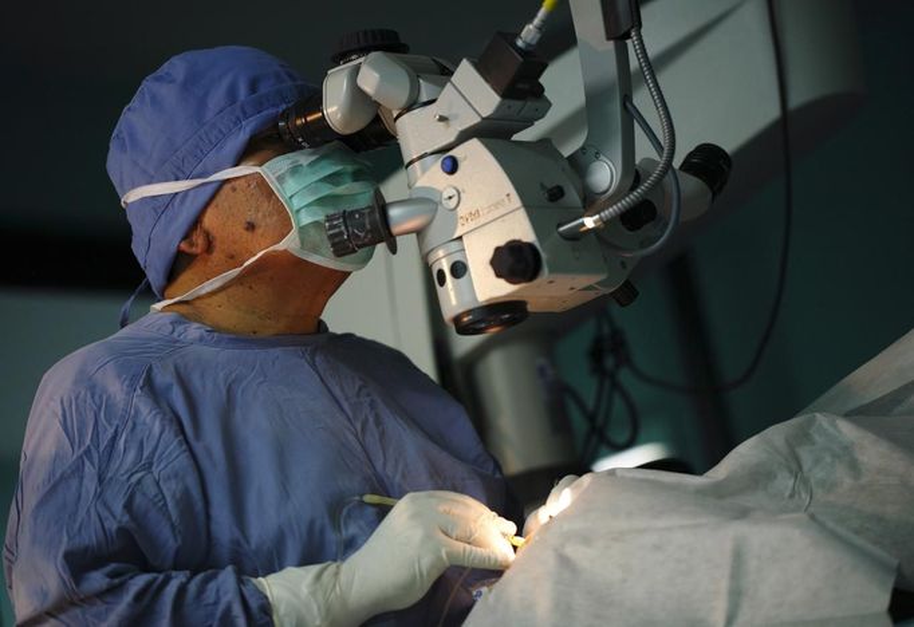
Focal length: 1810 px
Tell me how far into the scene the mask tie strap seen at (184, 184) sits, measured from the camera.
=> Looks like 160 centimeters.
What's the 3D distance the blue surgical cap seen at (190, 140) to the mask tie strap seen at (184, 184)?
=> Somewhere around 4 centimeters.
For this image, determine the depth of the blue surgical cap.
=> Approximately 161 centimeters.
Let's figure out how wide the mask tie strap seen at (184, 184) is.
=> 1 centimeter, roughly.
